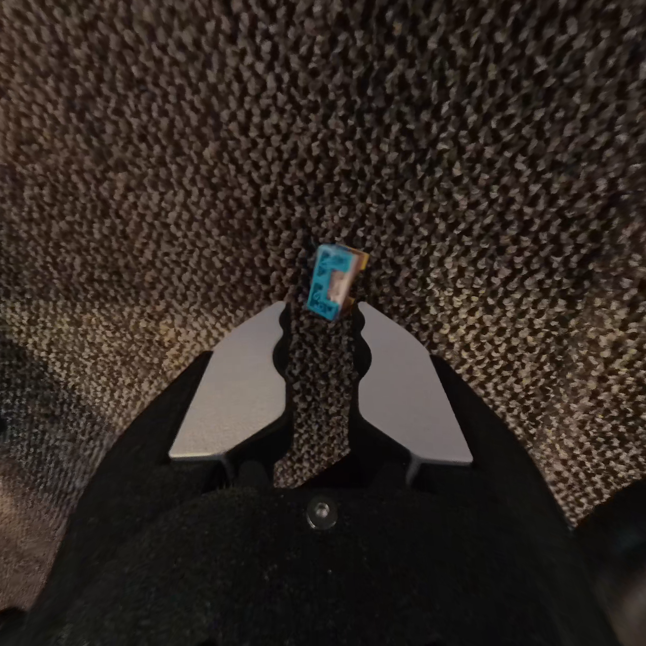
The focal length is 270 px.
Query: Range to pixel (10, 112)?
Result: 14.1 cm.
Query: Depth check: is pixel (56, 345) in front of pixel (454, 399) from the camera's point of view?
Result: No.
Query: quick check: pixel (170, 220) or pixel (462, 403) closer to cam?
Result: Pixel (462, 403).
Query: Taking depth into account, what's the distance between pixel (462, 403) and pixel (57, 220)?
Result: 23.2 cm.
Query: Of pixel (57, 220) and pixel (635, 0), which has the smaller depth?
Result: Pixel (635, 0).
